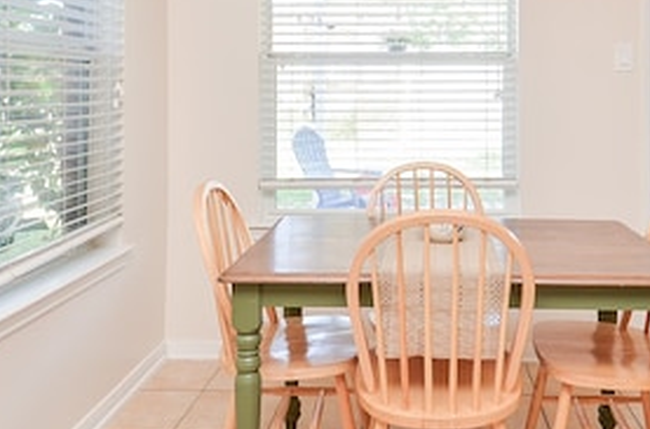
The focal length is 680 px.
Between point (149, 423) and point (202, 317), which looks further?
point (202, 317)

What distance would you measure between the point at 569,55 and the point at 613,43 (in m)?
0.21

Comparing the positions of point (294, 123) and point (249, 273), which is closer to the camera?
point (249, 273)

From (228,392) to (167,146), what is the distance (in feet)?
3.61

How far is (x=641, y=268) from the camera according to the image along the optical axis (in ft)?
5.57

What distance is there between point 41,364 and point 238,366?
0.81m

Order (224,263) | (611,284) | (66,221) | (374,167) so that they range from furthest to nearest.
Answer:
(374,167)
(66,221)
(224,263)
(611,284)

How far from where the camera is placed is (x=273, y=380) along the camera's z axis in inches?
77.3

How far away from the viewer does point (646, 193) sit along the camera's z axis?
289 centimetres

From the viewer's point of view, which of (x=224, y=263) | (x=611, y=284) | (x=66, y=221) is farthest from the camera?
(x=66, y=221)

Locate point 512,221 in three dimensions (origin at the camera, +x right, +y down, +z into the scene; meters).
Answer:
(0.67, 0.02, 2.35)

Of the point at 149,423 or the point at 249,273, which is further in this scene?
the point at 149,423

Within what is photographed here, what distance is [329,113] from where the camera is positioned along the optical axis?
308 cm

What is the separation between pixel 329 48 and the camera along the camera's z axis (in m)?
3.03

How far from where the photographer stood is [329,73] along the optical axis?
10.0 feet

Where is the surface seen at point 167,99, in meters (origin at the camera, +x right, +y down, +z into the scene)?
(-0.70, -0.54, 3.18)

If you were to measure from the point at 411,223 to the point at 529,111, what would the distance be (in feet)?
5.52

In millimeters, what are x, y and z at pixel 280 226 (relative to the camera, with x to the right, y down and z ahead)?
(-137, 28, 2370)

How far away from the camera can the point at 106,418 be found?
2766 millimetres

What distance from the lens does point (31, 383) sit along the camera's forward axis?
89.0 inches

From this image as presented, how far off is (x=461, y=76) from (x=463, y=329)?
154cm

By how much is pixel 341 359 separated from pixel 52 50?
1.35 meters

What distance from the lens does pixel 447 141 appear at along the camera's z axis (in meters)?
3.02
